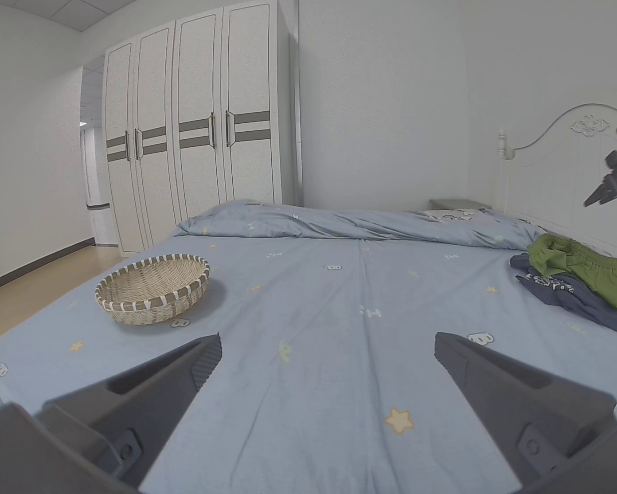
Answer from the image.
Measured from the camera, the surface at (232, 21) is 1.089 metres away.
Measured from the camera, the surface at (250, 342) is 0.399 metres away.
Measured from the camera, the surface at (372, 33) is 1.435 metres away.
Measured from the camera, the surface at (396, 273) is 0.629 metres away.
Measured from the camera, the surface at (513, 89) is 0.943 metres away.
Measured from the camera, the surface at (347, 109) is 1.708 metres away.
